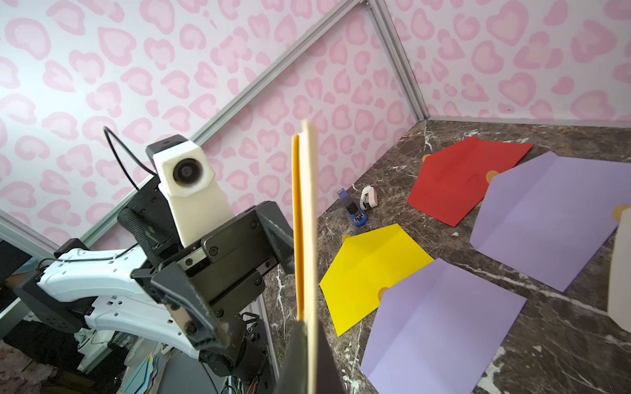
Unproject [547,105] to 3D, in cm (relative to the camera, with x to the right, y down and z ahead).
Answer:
(47.6, -17.6, 51.4)

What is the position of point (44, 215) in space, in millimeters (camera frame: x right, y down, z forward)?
(-666, 42, 560)

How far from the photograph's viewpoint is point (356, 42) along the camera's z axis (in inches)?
27.53

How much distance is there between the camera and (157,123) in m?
0.590

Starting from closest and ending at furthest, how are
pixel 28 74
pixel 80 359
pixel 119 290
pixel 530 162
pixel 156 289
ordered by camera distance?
pixel 156 289 < pixel 119 290 < pixel 530 162 < pixel 28 74 < pixel 80 359

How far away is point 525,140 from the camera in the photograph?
0.506 meters

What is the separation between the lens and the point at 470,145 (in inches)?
22.65

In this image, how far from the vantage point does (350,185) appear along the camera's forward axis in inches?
32.81

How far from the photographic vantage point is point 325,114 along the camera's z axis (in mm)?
734

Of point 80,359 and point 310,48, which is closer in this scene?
point 310,48

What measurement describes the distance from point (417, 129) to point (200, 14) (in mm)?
657

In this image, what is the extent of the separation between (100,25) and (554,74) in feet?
3.038

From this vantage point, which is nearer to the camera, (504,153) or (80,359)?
(504,153)

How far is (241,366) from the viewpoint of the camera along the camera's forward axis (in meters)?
0.462

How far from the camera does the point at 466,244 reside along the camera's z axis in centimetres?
43.0

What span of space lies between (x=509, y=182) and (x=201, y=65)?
0.700 metres

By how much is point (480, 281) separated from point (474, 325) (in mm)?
65

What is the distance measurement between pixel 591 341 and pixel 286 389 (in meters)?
0.388

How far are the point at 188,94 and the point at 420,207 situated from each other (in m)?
0.616

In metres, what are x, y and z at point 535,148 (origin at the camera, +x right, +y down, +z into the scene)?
(0.422, -0.088, 0.480)

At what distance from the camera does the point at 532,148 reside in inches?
18.92

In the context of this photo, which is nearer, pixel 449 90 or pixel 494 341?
pixel 494 341

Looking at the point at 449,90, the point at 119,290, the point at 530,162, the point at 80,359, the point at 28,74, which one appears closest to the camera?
the point at 119,290
